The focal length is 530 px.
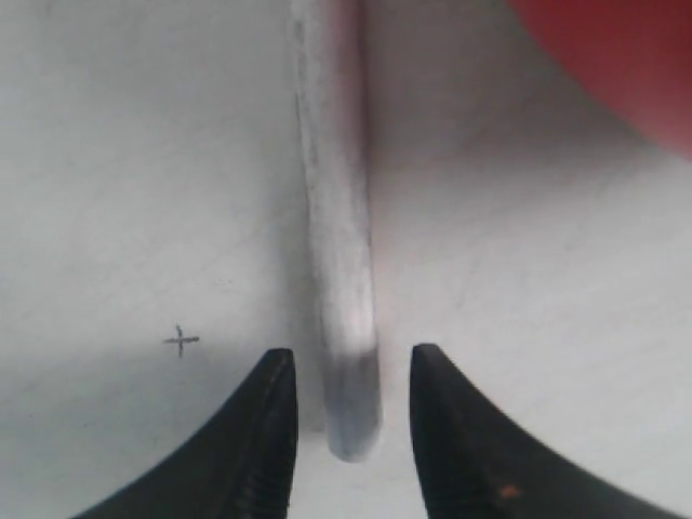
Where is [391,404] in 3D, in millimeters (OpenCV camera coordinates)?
(13, 44, 141)

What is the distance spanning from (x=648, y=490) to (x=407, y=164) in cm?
10.6

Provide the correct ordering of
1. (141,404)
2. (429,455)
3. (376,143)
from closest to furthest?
(429,455) < (376,143) < (141,404)

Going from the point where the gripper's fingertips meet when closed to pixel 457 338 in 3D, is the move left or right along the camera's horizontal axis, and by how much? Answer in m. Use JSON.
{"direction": "right", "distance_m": 0.027}

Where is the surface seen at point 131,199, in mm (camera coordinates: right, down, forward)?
(-52, -10, 132)

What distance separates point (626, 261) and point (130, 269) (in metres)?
0.12

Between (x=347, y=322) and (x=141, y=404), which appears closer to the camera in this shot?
(x=347, y=322)

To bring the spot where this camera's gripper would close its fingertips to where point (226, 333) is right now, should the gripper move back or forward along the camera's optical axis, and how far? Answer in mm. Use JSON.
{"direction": "forward", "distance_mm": 20}

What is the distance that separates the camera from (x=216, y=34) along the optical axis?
116 mm

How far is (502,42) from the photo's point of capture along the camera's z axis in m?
0.11

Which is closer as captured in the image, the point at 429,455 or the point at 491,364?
the point at 429,455

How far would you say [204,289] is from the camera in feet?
0.45

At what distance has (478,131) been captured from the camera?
116 millimetres

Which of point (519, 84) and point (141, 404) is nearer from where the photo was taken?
point (519, 84)

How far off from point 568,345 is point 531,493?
7.2cm

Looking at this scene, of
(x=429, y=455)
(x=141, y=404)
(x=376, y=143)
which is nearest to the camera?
(x=429, y=455)

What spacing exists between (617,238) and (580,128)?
0.087 feet

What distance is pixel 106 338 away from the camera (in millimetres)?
146

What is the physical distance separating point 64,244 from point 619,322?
0.451 feet

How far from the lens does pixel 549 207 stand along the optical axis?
0.12 metres

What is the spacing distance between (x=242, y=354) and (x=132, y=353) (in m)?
0.03

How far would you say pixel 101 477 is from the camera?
16.2cm

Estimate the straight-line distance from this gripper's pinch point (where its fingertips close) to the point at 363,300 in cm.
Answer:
2.1

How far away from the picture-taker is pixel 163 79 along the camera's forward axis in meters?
0.12

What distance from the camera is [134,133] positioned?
0.13 metres

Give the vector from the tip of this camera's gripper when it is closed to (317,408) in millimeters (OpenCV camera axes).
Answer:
(-9, 12, 24)

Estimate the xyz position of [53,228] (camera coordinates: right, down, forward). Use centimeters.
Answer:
(-7.4, -0.3, 13.7)
